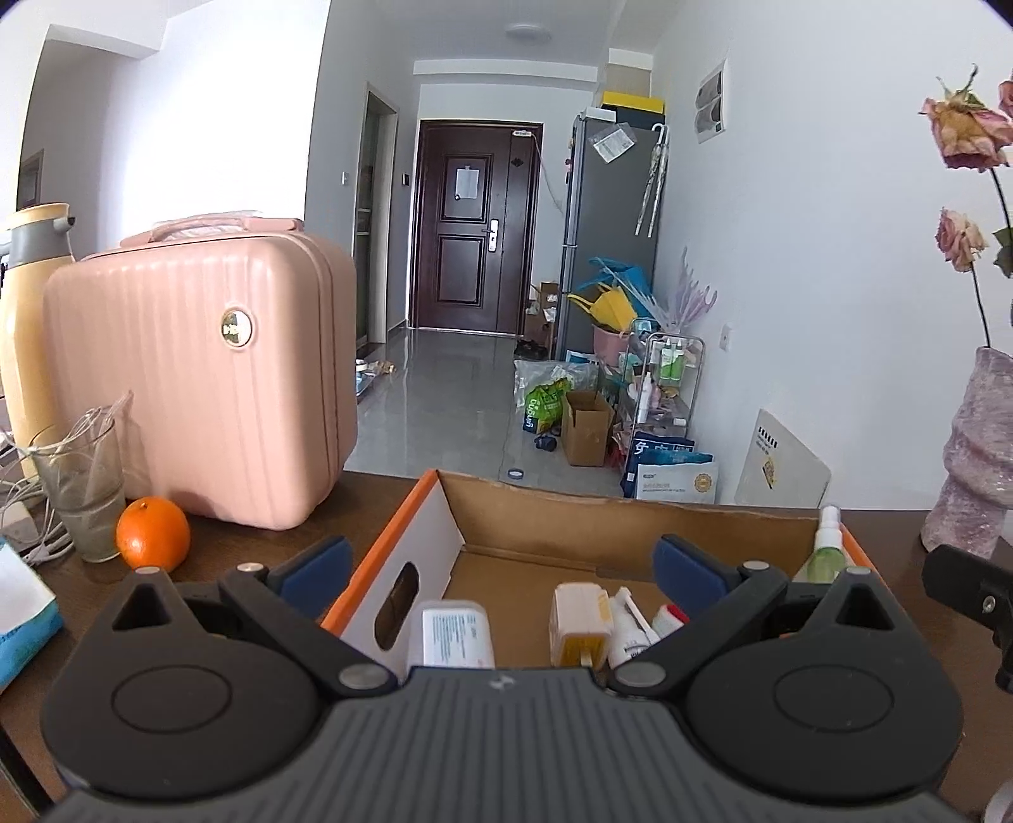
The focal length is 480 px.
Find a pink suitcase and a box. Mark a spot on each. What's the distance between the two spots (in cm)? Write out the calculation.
Pink suitcase: pixel (230, 335), depth: about 27.8 cm
Box: pixel (585, 409), depth: about 231.3 cm
Difference across the image: about 58.7 cm
Depth difference = 231.3 - 27.8 = 203.5 cm
Total distance = sqrt(difference across the image^2 + depth difference^2) = sqrt(58.7^2 + 203.5^2) = 211.8 cm
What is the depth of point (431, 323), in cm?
463.6
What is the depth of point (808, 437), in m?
1.031
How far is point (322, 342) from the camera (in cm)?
33.0
